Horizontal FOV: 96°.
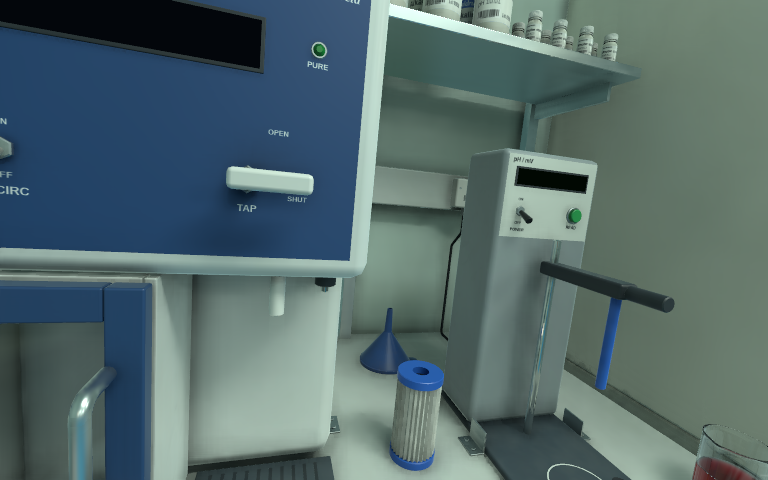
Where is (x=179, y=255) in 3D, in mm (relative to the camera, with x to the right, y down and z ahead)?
(-165, 13, 283)

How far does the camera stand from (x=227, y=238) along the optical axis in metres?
0.291

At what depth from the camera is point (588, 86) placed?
2.525 ft

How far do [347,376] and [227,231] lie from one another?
0.515 m

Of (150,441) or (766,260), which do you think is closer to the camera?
(150,441)

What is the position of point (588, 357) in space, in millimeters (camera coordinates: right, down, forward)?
(488, 281, 836)

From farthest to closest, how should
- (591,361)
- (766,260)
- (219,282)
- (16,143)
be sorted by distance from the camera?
1. (591,361)
2. (766,260)
3. (219,282)
4. (16,143)

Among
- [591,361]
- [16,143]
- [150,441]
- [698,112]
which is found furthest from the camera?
[591,361]

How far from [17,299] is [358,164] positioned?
0.263 m

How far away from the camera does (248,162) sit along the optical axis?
0.939ft

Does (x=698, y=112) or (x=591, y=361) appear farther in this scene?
(x=591, y=361)

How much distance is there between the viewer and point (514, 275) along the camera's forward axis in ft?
1.820

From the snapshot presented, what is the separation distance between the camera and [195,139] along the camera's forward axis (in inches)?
10.77

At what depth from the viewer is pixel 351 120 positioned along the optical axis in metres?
0.304

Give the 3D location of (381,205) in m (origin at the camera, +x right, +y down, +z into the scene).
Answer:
(-0.006, -0.089, 0.904)

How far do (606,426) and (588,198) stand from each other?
41.2 centimetres

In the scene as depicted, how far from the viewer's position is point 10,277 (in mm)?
255

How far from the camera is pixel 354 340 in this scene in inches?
35.07

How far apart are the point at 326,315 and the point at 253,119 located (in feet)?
0.844

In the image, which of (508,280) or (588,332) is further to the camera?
(588,332)

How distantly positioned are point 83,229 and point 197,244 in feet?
0.254

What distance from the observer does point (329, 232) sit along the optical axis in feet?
1.027

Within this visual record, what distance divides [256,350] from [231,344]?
30 millimetres
